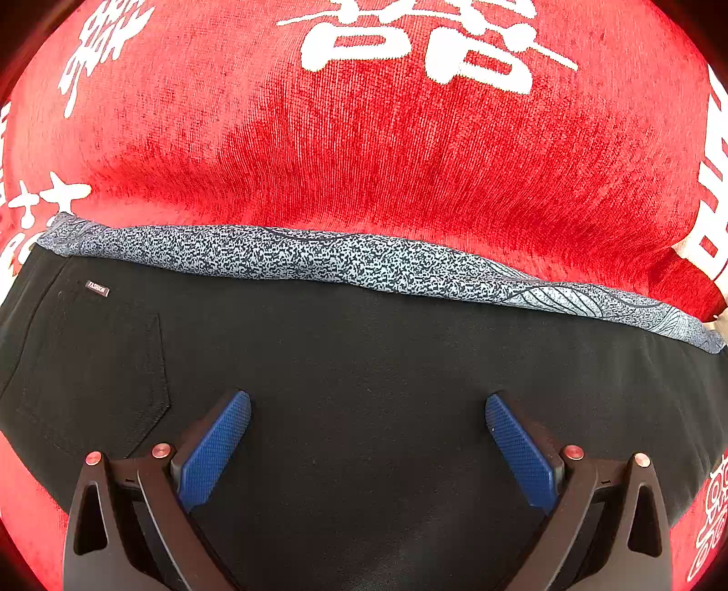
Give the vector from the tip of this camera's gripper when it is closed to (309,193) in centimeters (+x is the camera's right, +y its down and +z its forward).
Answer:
(-4.2, -12.2, 6.4)

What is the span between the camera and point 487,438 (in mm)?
100

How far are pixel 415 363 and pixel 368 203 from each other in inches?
5.15

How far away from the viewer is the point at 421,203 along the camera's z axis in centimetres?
18.9

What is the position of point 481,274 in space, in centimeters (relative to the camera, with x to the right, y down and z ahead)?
(5.7, -1.8, 13.0)

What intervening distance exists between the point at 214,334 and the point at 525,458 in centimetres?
13.5

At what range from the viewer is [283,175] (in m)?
0.18

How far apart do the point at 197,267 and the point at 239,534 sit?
127mm

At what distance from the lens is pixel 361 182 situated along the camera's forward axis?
183 millimetres

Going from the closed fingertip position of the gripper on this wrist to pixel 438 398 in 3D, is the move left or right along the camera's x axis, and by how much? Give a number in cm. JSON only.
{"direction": "right", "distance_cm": 3.0}

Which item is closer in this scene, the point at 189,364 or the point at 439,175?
the point at 189,364

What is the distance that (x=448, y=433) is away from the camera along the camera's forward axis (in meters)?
0.10

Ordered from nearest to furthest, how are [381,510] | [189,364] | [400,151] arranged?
[381,510], [189,364], [400,151]

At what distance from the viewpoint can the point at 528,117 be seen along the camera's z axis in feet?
0.39

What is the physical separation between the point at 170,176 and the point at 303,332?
0.642 ft

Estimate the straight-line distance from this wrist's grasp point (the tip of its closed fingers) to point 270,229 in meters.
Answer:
0.09

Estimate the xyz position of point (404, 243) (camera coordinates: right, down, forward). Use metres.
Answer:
(0.018, -0.032, 0.131)

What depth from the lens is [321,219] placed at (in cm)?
20.7

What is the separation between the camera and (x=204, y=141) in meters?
0.15

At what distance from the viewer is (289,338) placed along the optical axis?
11.8cm

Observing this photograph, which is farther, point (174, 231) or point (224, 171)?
point (224, 171)

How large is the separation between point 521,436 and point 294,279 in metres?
0.12

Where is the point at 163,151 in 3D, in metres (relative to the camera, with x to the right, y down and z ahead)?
(-0.166, -0.130, 0.156)

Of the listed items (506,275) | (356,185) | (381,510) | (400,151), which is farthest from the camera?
(356,185)

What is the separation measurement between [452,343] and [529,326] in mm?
45

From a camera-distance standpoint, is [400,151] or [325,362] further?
[400,151]

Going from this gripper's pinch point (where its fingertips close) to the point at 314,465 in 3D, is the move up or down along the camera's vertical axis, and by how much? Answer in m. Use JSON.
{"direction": "down", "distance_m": 0.024}
